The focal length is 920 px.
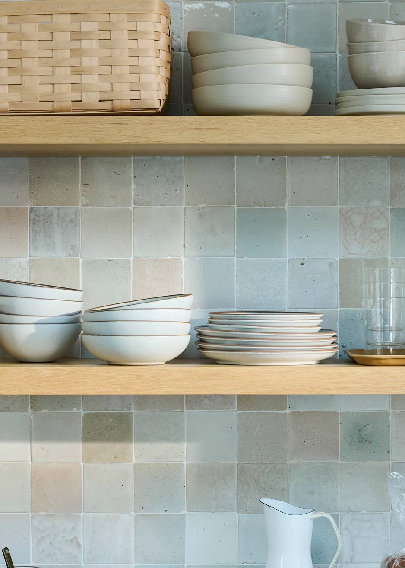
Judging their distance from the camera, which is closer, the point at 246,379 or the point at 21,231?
the point at 246,379

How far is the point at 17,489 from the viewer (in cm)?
201

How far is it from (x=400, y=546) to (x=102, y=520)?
663 millimetres

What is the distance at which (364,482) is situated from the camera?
200cm

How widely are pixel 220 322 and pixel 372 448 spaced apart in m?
0.50

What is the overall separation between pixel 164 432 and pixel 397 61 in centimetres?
91

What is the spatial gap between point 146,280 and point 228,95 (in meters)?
0.46

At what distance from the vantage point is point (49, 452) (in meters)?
2.02

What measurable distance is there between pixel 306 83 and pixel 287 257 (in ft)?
1.28

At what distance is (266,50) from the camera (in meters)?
1.78

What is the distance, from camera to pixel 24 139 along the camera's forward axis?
1757mm

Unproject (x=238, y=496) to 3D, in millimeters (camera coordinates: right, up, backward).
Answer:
(78, -466, -1997)

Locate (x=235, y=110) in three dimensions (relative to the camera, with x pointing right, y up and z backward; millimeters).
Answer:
(63, 332, -1790)

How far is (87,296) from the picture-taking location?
80.2 inches

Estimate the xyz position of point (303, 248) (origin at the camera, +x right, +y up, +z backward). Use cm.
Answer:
(22, 8, -202)

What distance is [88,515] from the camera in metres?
2.00

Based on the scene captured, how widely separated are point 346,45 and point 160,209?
54 centimetres

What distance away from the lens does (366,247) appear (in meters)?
2.03

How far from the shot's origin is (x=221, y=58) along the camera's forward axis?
70.6 inches
